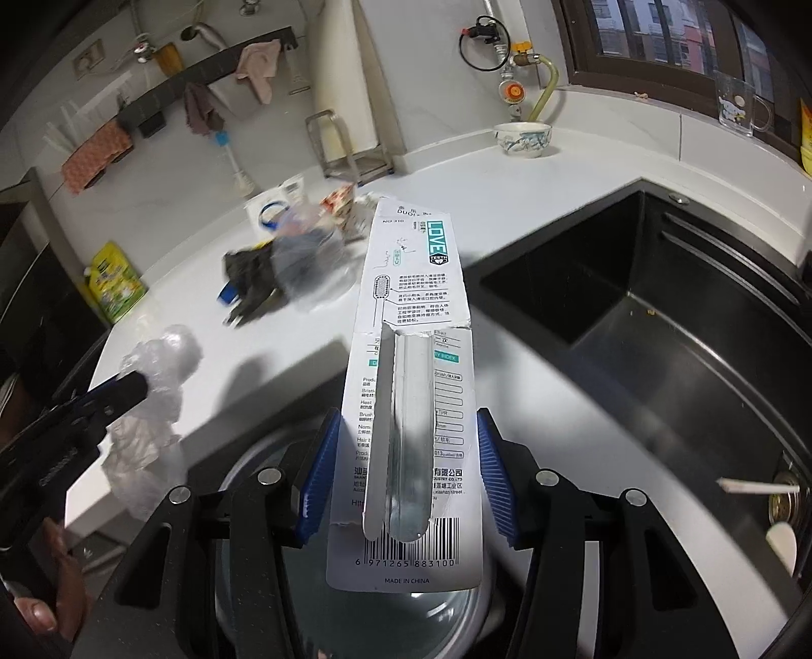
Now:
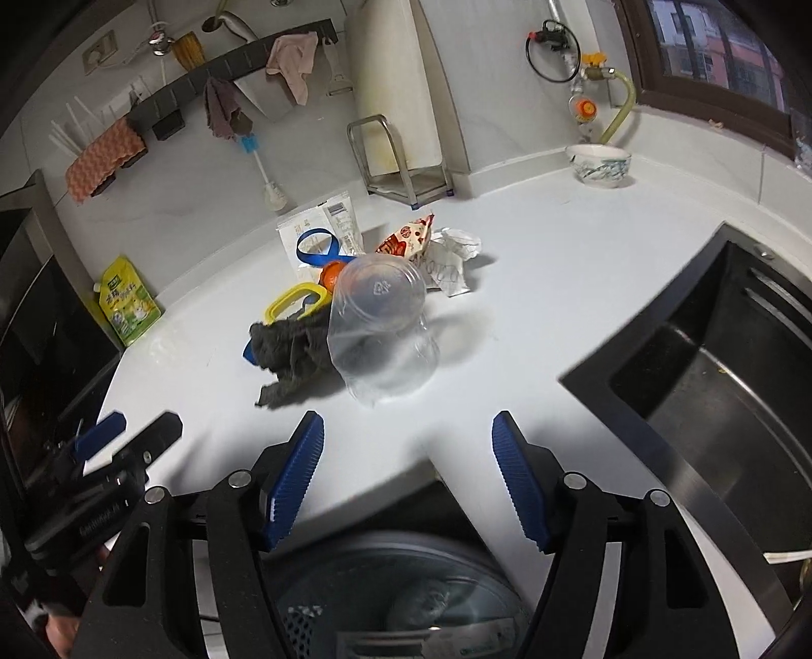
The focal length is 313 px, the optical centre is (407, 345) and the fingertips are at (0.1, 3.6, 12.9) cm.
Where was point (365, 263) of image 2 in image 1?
[308, 222]
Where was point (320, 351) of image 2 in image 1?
[268, 270]
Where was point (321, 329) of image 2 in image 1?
[270, 254]
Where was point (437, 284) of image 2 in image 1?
[360, 233]
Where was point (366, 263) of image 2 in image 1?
[309, 222]
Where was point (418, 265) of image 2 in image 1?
[345, 220]
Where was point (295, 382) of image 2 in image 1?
[250, 296]
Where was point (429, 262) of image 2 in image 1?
[352, 217]
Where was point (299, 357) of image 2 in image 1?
[254, 274]
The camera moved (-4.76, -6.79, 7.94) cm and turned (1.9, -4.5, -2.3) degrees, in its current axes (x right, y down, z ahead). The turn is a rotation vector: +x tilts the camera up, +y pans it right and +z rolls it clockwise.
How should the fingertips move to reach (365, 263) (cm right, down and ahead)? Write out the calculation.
Same point in image 1: (308, 222)
Lens distortion: too large to triangulate
Estimated depth ≈ 16.5 cm
Right of the camera ≈ -2.3 cm
Down from the camera ≈ -4.5 cm
Offset = (right, down, depth) − fingertips = (-2.3, -4.5, 16.5) − (0.1, 3.6, 12.9) = (-2.4, -8.1, 3.6) cm
Between the fingers? no
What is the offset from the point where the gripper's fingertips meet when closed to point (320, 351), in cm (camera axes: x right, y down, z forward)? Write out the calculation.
Same point in image 1: (268, 270)
Lens distortion: too large to triangulate
Estimated depth ≈ 19.4 cm
Right of the camera ≈ -5.6 cm
Down from the camera ≈ 0.4 cm
Offset = (right, down, depth) − fingertips = (-5.6, 0.4, 19.4) − (0.1, 3.6, 12.9) = (-5.7, -3.2, 6.5) cm
Between the fingers? no
